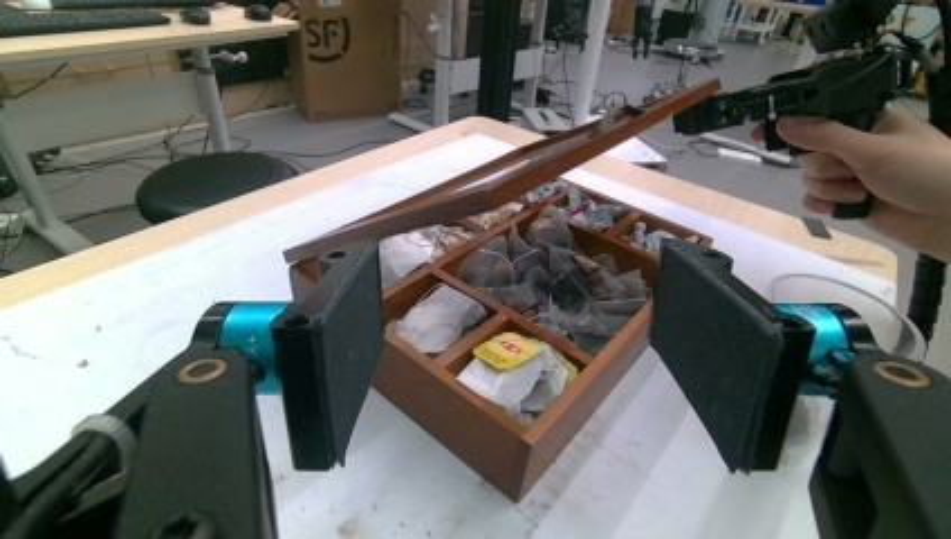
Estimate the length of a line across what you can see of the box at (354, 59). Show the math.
Real size ≈ 54.6 cm
Edge pixels: (290, 61), (397, 58)
Apparent size = sqrt((397 - 290)^2 + (61 - 58)^2) = 107 px
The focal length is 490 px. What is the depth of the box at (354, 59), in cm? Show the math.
Distance from the camera = focal length * real size / apparent size = 490 * 54.6 / 107 = 250.0 cm
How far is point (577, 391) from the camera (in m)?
0.248
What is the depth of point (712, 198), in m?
0.609
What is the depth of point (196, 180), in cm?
98.8
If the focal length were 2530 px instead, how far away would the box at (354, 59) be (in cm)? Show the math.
Distance from the camera = focal length * real size / apparent size = 2530 * 54.6 / 107 = 1291.0 cm
